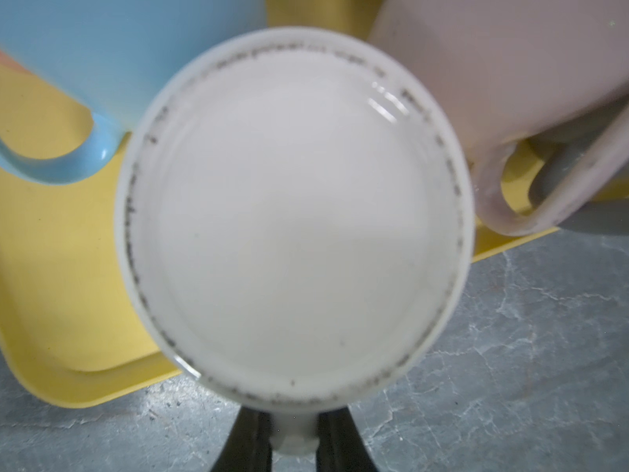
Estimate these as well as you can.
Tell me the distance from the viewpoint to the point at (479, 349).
6.2 inches
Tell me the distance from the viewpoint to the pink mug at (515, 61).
2.8 inches
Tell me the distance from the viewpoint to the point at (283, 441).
2.5 inches
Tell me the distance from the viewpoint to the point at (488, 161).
4.6 inches
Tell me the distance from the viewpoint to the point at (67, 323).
5.1 inches
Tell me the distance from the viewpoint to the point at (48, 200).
4.9 inches
